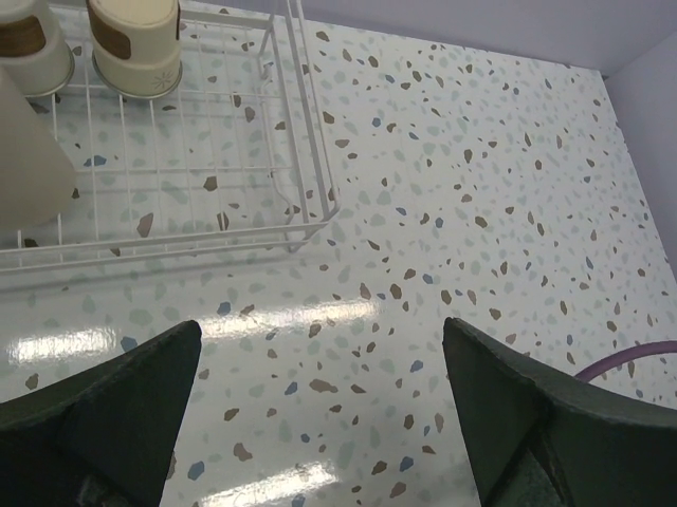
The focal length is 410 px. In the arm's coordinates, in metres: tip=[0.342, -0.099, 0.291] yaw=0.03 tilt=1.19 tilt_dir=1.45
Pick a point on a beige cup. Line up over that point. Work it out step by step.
Beige cup: pixel (36, 169)
Spot straight below the gripper: (227, 367)
Gap right in the image: about -0.153 m
Gap up in the image: about 0.124 m
Image right, in the arm's axes = (cos(yaw), sin(yaw)) = (cos(0.03), sin(0.03)) = (1.000, 0.030)
Image up, in the arm's axes = (-sin(yaw), cos(yaw)) = (-0.030, 1.000)
Move = gap right * image right + gap up * image up = -0.153 * (1.000, 0.030) + 0.124 * (-0.030, 1.000) = (-0.157, 0.119) m
Goal = tip + move = (0.342, -0.099) + (-0.157, 0.119) = (0.185, 0.020) m
Length of the move = sqrt((-0.157)^2 + 0.119^2) = 0.197 m
Lined up to begin with (within 0.02 m)? 0.197 >= 0.02, so no
